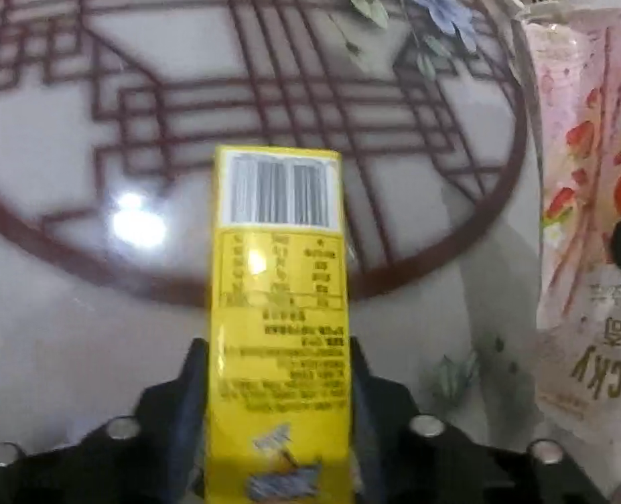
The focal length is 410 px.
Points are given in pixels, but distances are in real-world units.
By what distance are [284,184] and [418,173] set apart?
0.119 metres

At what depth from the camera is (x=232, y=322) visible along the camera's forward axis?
97 mm

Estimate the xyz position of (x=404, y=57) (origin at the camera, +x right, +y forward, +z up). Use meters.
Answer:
(0.062, 0.237, 0.123)

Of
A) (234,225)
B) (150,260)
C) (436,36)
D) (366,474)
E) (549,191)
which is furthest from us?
(436,36)

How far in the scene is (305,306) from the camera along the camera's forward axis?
10.2cm

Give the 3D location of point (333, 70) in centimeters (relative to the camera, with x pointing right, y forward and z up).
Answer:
(1.4, 21.3, 10.0)

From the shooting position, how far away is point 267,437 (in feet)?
0.298

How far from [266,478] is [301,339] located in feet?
0.118

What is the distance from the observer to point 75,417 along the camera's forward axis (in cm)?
12.5

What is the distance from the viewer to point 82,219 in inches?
5.80

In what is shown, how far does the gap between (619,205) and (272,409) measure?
0.413 feet

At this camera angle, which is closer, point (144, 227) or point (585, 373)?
point (585, 373)

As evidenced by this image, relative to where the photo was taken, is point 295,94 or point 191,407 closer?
point 191,407

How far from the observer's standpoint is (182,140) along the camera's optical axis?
0.171m

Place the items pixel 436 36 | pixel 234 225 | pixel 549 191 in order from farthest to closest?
pixel 436 36
pixel 549 191
pixel 234 225

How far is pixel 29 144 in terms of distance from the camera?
0.482 ft

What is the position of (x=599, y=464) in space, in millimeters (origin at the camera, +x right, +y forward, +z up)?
(194, 195, -139)

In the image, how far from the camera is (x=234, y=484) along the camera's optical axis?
0.086 metres

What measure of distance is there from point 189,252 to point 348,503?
0.110 metres

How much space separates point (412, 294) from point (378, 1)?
20.7 cm

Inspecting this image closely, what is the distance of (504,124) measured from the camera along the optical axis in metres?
0.251

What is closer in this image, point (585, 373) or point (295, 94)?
point (585, 373)

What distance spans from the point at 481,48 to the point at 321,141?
0.610ft
